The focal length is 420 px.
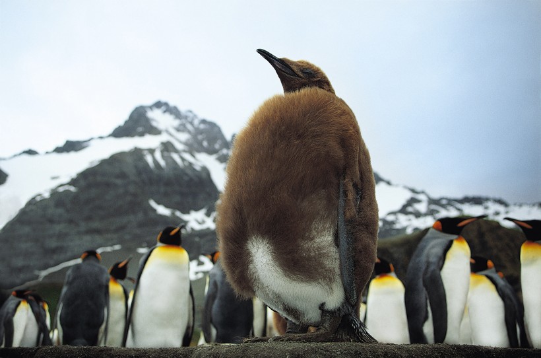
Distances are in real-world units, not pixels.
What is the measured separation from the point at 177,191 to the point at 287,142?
16.3 metres

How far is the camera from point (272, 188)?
1.19 meters

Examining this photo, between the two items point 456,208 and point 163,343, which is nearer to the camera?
point 163,343

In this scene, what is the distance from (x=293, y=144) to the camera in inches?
47.8

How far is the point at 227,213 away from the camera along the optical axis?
1.29 metres

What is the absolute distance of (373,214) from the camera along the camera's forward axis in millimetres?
1291

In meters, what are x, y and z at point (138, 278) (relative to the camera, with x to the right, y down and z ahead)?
(-1.09, 0.82, 3.48)

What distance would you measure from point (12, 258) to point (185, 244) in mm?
5744

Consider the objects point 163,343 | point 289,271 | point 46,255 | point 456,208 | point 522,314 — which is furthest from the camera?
point 46,255

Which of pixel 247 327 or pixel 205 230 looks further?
pixel 205 230

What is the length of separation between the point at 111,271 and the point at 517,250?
585 cm

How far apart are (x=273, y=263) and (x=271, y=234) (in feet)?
0.29

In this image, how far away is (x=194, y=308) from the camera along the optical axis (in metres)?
3.68

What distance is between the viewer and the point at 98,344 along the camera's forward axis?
3.72 m

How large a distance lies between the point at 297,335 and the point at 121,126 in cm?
1995

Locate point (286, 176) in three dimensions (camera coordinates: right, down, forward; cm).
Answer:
(5, -1, 119)

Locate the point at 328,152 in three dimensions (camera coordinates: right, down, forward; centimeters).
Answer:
(17, -7, 121)

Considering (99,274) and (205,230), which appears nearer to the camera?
(99,274)

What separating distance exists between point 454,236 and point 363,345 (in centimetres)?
297

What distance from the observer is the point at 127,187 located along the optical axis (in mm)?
16469

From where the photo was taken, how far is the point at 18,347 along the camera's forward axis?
65.3 inches

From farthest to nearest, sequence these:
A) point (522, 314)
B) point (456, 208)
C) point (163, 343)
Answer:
point (456, 208) > point (522, 314) > point (163, 343)

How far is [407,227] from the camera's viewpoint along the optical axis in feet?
34.1
